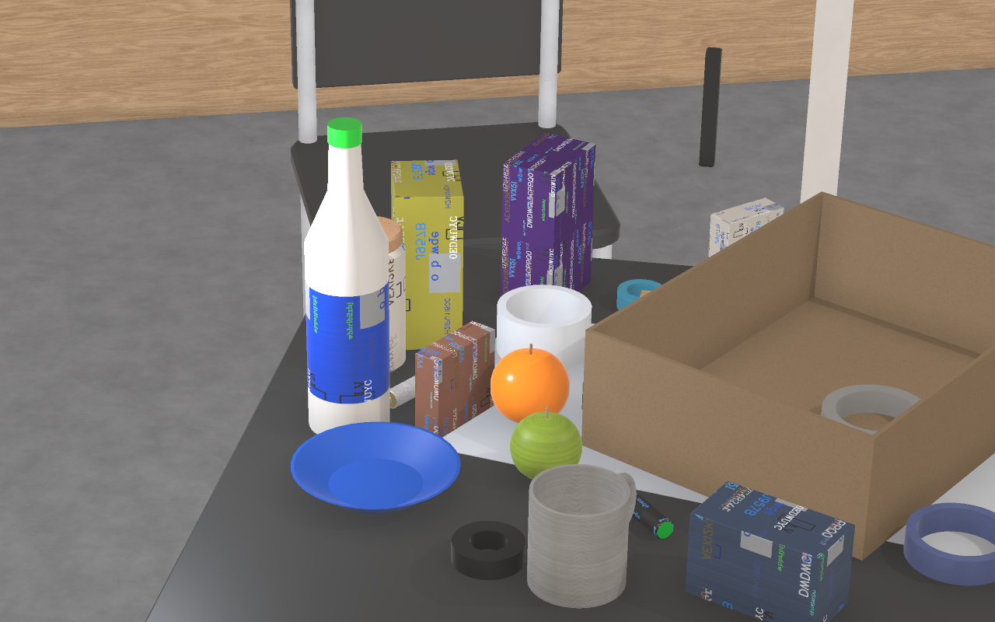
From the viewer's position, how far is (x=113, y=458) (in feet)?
12.05

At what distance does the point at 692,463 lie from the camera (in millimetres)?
2084

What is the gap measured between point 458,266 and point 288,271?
2.01 meters

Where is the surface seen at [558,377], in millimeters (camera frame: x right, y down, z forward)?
(56, 61, 2167)

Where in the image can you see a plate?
(375, 466)

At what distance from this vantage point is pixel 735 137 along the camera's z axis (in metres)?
4.86

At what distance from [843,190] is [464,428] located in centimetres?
256.4

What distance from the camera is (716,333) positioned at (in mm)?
2294

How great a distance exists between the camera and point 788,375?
7.494ft

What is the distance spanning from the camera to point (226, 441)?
12.220ft

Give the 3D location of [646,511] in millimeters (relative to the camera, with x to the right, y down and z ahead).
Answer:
(129, 174, 2032)

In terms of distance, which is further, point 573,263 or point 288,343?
point 288,343

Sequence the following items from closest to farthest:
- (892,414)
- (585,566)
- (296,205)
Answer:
(585,566) < (892,414) < (296,205)

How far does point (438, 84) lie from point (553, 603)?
314.9 cm

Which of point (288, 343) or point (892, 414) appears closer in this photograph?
point (892, 414)

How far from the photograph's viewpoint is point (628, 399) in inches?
82.92

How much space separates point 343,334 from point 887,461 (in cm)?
49.9

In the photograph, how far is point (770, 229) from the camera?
231.9 cm
